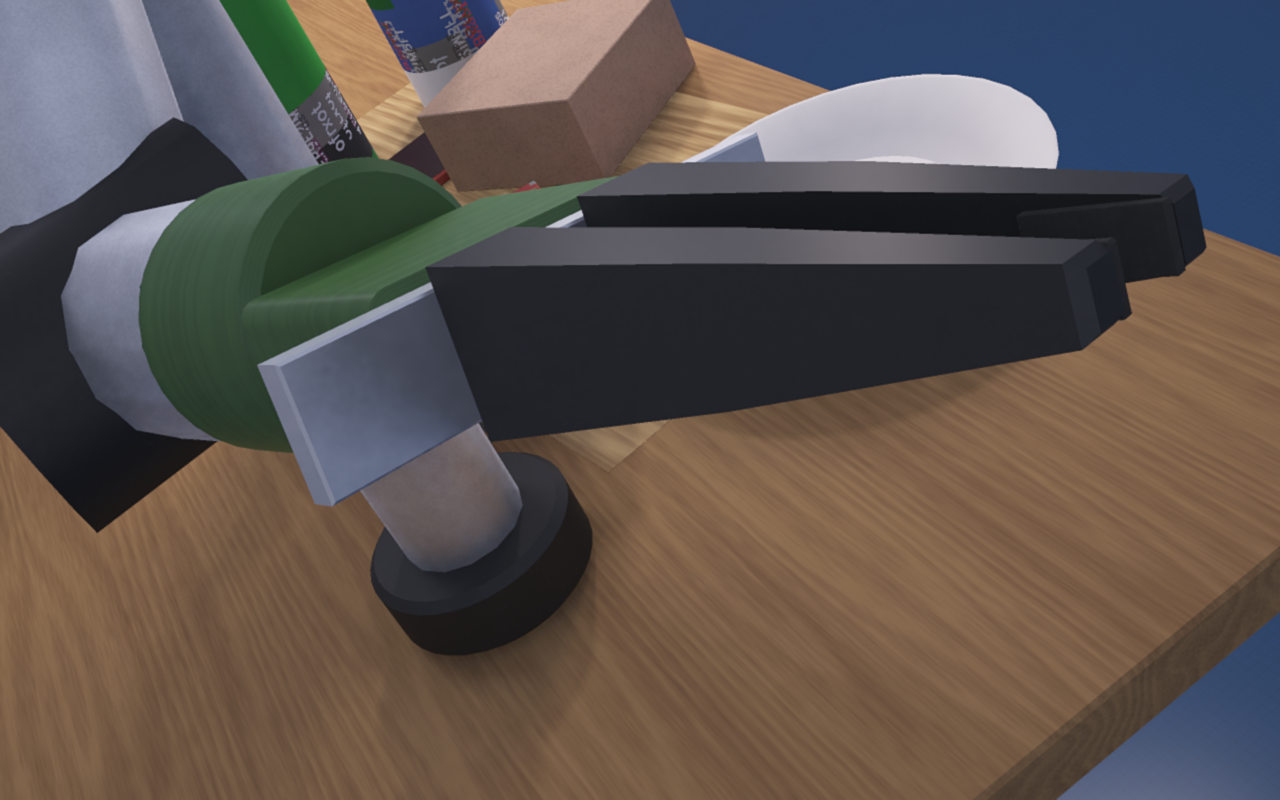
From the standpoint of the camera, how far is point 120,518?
80.6cm

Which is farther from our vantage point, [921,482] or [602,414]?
[921,482]

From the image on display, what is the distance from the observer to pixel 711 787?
50.5 centimetres

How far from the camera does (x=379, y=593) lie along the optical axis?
0.609 metres

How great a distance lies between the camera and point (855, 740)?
0.496 meters

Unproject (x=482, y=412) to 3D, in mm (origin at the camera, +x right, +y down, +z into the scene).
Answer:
(-24, 2, 218)

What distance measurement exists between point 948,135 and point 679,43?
10.04 inches

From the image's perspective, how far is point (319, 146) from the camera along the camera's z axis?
751 millimetres

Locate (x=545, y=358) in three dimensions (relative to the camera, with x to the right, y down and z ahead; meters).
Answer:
(-0.014, -0.006, 0.203)

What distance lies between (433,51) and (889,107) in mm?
382

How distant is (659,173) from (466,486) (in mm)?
364

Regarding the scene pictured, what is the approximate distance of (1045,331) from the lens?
151 mm

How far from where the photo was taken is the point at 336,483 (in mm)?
202

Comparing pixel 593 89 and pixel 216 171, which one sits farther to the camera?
pixel 593 89

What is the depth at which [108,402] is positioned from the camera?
1.062 feet

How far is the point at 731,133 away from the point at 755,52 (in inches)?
81.90

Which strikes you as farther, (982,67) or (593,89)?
(982,67)
